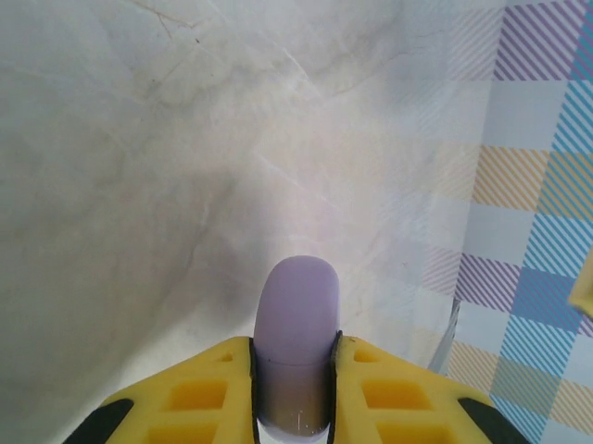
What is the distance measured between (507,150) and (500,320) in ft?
0.913

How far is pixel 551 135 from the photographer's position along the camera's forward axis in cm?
47.3

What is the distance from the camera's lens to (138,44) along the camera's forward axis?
0.075 meters

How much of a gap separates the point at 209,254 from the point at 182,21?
60 mm

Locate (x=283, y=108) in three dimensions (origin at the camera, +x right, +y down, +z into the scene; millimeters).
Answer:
(-2, -38, 120)

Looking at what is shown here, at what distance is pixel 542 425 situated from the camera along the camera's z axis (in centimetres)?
61.0

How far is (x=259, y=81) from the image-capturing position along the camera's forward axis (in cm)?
10.8

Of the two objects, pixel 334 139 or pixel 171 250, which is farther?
pixel 334 139

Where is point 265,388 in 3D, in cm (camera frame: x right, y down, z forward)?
(-0.6, 3.7, 8.1)

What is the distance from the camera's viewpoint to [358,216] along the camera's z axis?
7.39 inches

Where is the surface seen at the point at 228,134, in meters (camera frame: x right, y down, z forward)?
(-0.018, -0.025, 0.102)

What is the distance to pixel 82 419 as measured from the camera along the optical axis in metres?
0.083

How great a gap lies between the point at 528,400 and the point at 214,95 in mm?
744

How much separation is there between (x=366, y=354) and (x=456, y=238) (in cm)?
41.7

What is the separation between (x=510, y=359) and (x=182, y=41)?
2.313 ft

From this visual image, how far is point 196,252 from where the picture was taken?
0.101 meters

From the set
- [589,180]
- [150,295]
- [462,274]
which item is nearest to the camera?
[150,295]

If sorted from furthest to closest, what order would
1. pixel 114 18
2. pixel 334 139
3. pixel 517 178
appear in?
pixel 517 178, pixel 334 139, pixel 114 18

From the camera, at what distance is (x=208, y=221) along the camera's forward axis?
0.337 ft

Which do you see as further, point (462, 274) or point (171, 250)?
point (462, 274)

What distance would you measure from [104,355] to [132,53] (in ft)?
0.222

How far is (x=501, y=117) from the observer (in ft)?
1.636

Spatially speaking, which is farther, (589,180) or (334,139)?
(589,180)
